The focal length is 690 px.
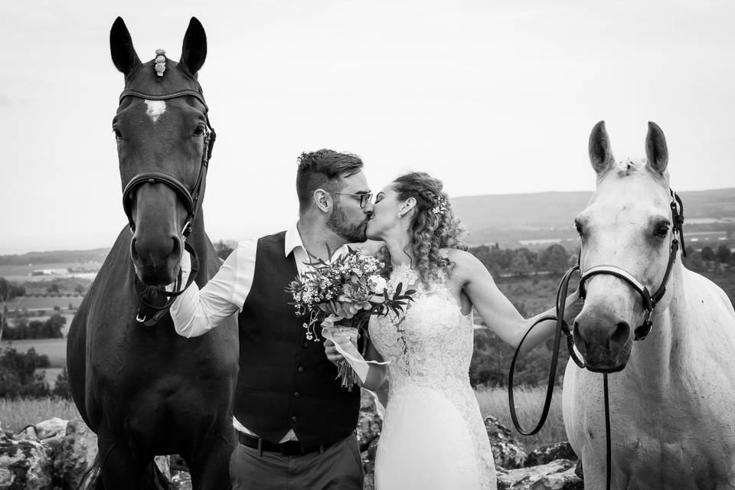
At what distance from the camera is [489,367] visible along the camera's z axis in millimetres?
14711

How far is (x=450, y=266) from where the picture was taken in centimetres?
363

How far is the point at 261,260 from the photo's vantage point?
3.56 meters

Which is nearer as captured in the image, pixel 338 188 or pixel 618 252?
pixel 618 252

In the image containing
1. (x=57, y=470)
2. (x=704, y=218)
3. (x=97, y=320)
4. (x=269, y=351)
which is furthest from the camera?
(x=704, y=218)

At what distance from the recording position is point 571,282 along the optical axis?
49.5ft

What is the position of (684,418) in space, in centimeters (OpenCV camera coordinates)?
(160, 88, 348)

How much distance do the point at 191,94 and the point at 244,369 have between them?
1494 millimetres

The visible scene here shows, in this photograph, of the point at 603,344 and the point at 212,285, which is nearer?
the point at 603,344

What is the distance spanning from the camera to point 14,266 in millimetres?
45906

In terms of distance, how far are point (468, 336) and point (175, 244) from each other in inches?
61.9

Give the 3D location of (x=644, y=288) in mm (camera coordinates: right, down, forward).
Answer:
(1204, 188, 2994)

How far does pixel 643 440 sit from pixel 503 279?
20.5 metres

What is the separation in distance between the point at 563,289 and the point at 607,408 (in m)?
0.64

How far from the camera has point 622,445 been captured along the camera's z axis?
12.0ft

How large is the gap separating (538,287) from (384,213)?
63.9ft

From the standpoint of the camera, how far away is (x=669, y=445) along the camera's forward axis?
3.50m

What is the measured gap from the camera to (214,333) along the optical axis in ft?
13.4

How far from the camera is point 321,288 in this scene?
3.15m

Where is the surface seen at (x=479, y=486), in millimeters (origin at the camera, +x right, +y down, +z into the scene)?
(557, 1199, 3416)

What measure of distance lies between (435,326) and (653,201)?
1.20 metres

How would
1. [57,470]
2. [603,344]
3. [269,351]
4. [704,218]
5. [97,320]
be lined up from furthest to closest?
[704,218] > [57,470] > [97,320] > [269,351] > [603,344]

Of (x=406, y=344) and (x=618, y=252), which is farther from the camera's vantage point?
(x=406, y=344)
